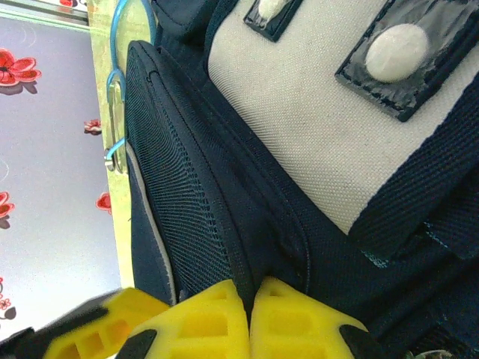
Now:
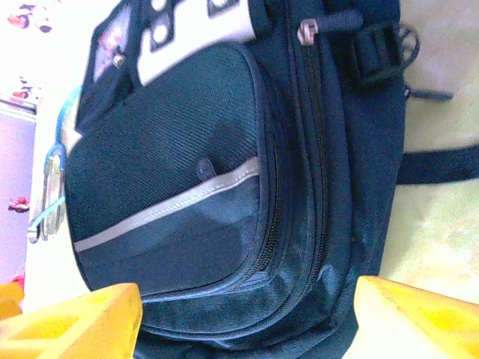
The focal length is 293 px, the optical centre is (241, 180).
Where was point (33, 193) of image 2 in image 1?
[102, 119]
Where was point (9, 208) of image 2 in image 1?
[85, 131]
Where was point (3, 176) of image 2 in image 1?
[73, 99]
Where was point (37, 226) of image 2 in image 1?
[112, 156]
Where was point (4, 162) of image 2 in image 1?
[70, 84]
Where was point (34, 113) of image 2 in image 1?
[87, 23]
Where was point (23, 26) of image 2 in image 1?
out of view
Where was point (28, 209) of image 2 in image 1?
[101, 132]
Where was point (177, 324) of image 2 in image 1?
hidden
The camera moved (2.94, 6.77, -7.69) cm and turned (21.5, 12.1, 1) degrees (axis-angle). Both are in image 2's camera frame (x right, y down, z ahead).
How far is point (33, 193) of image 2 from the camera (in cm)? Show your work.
In image 1: (102, 119)
Lens distortion: small
Without the rotation = (102, 119) rotated by (-21.5, -12.1, -1) degrees = (17, 233)
Disparity in y = 233 − 193 = 40 px
Pixels from centre = 233 − 180 = 53 px
Depth = (focal length × move down − pixels from centre × move ahead) ÷ disparity = (293 × 6.77 − 53 × (-7.69)) ÷ 40 = (1983.61 − (-407.57)) ÷ 40 = 2391.18 ÷ 40 = 59.8 cm
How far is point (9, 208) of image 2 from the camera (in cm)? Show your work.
In image 1: (85, 131)
Lens distortion: small
Without the rotation = (85, 131) rotated by (-21.5, -12.1, -1) degrees = (-9, 248)
Disparity in y = 248 − 208 = 40 px
Pixels from centre = 248 − 180 = 68 px
Depth = (focal length × move down − pixels from centre × move ahead) ÷ disparity = (293 × 6.77 − 68 × (-7.69)) ÷ 40 = (1983.61 − (-522.92)) ÷ 40 = 2506.53 ÷ 40 = 62.7 cm
